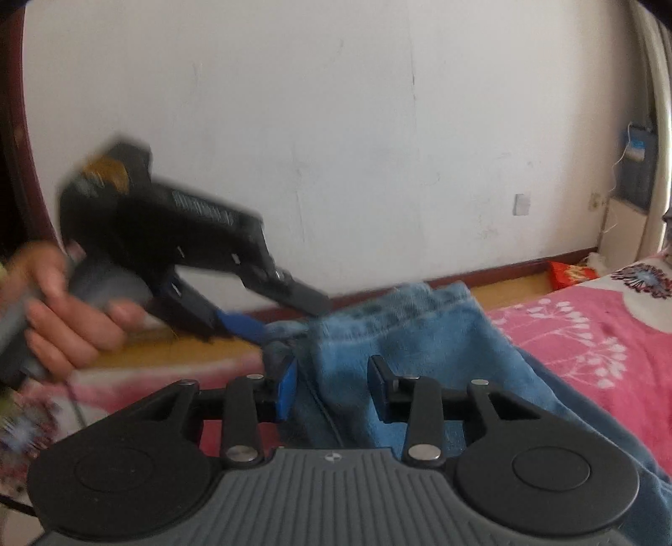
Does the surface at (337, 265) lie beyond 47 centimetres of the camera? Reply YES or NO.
YES

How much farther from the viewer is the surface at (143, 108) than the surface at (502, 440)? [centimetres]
62.5 centimetres

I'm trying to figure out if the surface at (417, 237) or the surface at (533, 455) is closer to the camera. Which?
The surface at (533, 455)

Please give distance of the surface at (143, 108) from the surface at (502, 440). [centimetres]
102.8 centimetres

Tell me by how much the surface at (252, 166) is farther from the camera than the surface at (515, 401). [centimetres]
77.0 centimetres

